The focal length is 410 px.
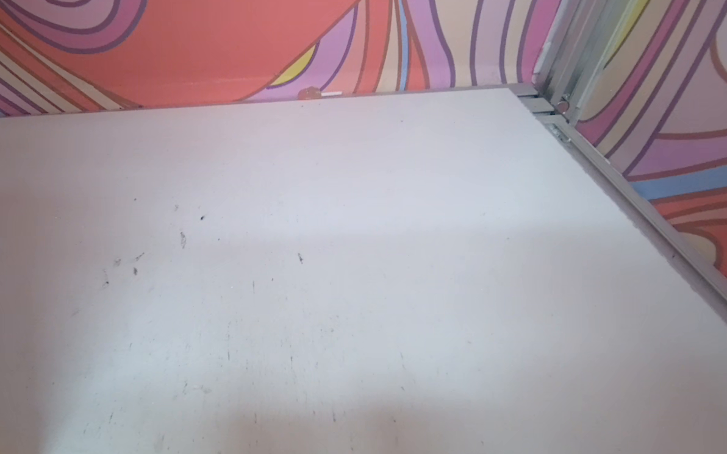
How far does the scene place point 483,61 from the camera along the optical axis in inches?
17.52

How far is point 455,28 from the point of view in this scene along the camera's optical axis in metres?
0.420

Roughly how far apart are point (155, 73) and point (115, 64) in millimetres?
36

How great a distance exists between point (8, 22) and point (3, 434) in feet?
1.113

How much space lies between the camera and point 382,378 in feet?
0.642

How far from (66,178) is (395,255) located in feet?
0.785

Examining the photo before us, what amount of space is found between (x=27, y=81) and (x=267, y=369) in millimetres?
365

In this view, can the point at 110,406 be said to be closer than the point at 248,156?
Yes

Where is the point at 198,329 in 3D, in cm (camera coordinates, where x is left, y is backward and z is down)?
(8.5, -19.6, 4.9)

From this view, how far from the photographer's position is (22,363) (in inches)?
6.53

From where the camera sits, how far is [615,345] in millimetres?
232

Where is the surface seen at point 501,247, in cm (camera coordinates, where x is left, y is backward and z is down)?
(-7.8, -27.1, 1.2)

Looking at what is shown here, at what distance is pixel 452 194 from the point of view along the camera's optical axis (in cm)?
30.1

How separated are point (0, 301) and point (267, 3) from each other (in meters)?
0.304

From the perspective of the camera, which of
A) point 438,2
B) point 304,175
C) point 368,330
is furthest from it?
point 438,2

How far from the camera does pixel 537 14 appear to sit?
430 millimetres

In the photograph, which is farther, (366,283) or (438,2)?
(438,2)

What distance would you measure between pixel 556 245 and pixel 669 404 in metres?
0.093

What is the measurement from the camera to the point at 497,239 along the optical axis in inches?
10.84

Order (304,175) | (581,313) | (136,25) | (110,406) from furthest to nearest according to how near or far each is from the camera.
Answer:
(136,25) > (304,175) > (581,313) > (110,406)

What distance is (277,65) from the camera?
0.395m

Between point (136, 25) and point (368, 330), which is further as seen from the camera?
point (136, 25)

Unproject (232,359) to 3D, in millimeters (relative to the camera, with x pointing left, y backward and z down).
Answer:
(64, -188, 60)
